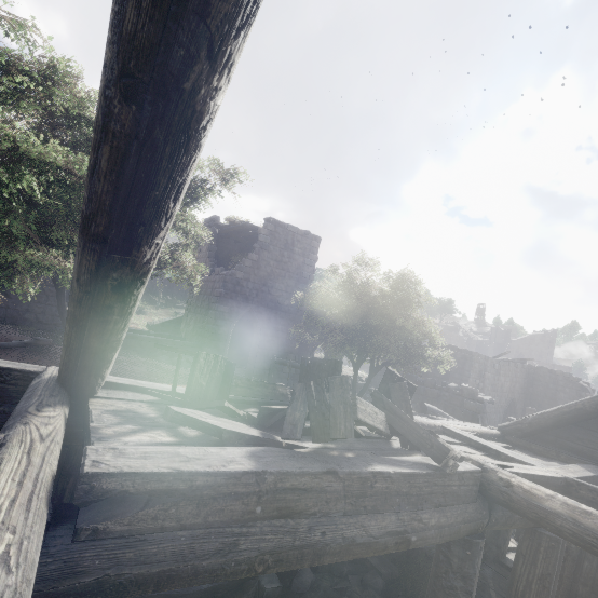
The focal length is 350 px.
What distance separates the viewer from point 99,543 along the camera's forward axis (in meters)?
2.02

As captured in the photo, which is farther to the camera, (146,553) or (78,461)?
(78,461)

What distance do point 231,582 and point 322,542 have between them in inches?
147

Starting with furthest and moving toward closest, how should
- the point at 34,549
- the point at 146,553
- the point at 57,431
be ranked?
the point at 57,431 → the point at 146,553 → the point at 34,549

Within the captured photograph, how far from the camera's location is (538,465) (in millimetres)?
5546

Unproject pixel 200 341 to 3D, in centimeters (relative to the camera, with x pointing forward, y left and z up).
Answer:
(2027, 583, -258)

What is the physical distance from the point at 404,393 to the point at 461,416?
1029 centimetres

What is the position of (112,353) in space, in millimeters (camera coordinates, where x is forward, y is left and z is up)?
(3037, 1651, -493)

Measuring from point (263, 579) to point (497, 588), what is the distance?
5.02m

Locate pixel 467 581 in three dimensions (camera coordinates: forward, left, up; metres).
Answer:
(4.07, -2.06, -3.46)

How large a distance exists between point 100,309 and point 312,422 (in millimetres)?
2053

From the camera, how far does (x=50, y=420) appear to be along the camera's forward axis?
8.52 feet

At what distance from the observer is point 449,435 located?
6.86 metres

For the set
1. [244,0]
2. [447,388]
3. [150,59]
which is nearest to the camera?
[244,0]

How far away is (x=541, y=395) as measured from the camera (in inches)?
1107

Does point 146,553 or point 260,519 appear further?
point 260,519

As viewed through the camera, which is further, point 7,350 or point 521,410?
point 521,410

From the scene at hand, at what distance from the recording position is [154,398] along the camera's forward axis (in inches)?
168

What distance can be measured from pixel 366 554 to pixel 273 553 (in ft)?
3.57

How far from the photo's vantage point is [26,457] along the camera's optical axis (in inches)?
77.8

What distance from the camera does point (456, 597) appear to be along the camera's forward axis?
4047 mm

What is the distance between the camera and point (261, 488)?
2.60 m

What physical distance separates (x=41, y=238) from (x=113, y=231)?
16.2 feet
